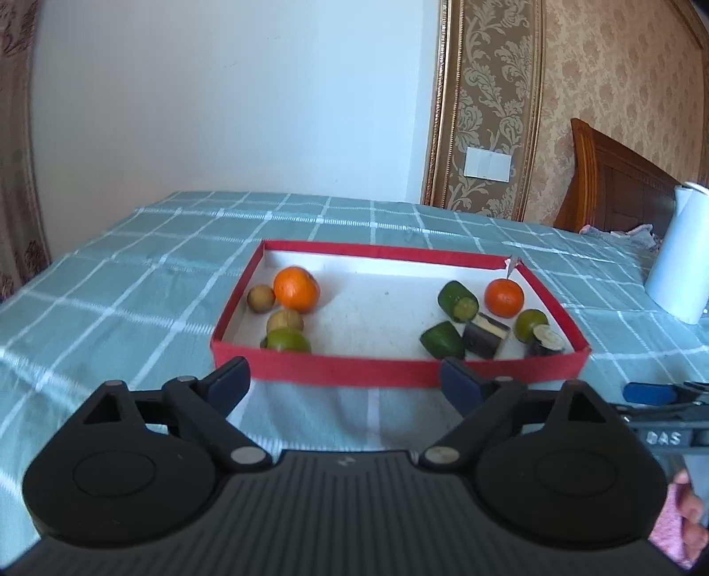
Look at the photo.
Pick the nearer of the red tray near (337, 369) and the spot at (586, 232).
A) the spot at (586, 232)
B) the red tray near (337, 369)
B)
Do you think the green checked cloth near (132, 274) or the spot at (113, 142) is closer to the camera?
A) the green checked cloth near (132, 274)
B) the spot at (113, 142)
A)
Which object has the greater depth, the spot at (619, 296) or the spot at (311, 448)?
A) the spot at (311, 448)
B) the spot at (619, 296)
B)
